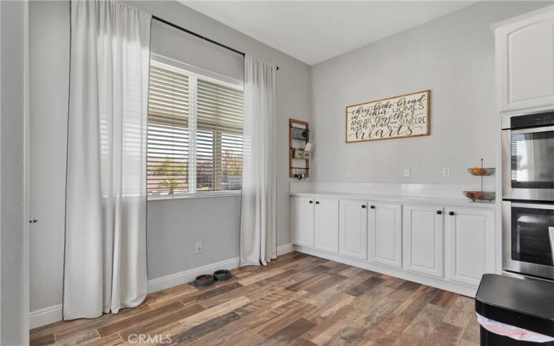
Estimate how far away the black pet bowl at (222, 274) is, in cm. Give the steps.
Edges: (213, 276), (231, 274)
True span ≈ 20.8 cm
Span in pixels = sqrt((231 - 213)^2 + (276 - 274)^2) = 18 px
Focal length ≈ 270 px
Depth = focal length * true span / span in pixels = 270 * 20.8 / 18 = 312.0 cm
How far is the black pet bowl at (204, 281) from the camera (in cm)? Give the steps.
Edges: (193, 283), (214, 278)
True span ≈ 22.2 cm
Span in pixels = sqrt((214 - 193)^2 + (283 - 278)^2) = 22 px
Depth = focal length * true span / span in pixels = 270 * 22.2 / 22 = 272.5 cm
